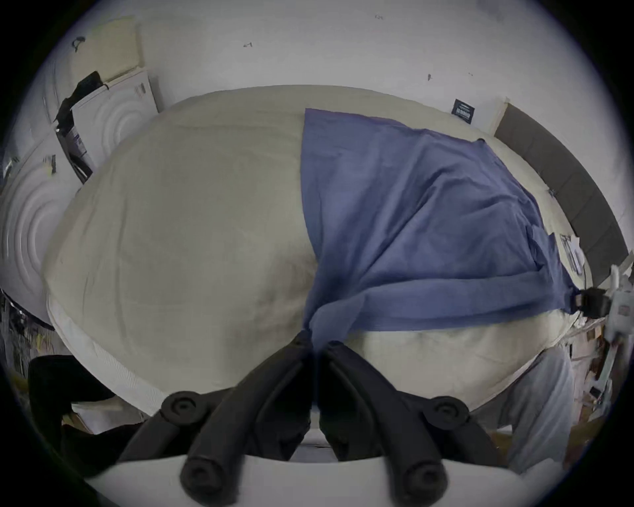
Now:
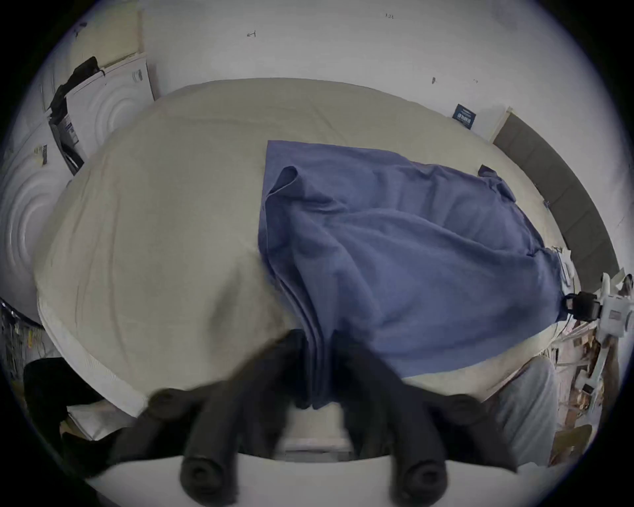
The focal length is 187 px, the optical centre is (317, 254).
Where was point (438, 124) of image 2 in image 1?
[436, 117]
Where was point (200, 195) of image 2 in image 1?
[205, 192]
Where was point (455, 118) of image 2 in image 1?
[454, 113]
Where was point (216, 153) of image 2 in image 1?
[220, 155]
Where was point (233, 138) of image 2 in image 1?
[235, 141]
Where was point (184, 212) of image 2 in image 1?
[190, 207]
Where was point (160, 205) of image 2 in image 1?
[169, 203]
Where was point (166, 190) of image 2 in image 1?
[173, 190]
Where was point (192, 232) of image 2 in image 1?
[197, 223]
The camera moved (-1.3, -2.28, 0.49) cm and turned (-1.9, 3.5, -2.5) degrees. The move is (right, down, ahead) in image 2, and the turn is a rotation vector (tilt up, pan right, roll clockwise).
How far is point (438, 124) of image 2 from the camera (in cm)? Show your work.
Same point in image 1: (436, 117)
Lens distortion: too large to triangulate
Estimated depth ≈ 50.7 cm
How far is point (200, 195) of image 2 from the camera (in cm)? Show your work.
Same point in image 1: (205, 192)
Lens distortion: too large to triangulate
Estimated depth ≈ 18.6 cm
